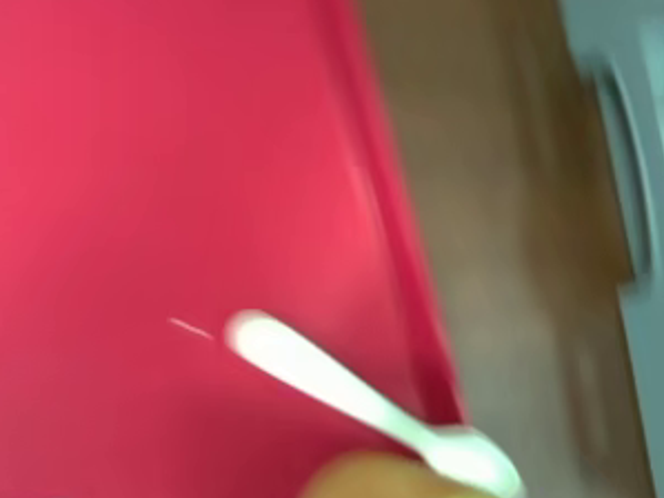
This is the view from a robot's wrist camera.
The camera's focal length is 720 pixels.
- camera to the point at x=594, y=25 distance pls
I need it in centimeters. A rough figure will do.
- 45 cm.
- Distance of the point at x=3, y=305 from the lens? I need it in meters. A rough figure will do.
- 0.29 m.
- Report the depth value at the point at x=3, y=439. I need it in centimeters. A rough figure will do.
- 29 cm.
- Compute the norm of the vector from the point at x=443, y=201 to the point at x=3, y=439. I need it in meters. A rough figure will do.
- 0.24 m.
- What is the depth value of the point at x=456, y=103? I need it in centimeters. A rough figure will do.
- 41 cm.
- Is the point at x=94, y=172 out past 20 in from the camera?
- No.
